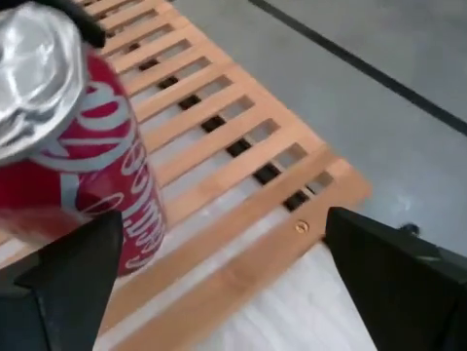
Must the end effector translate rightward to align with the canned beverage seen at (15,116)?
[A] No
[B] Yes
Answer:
A
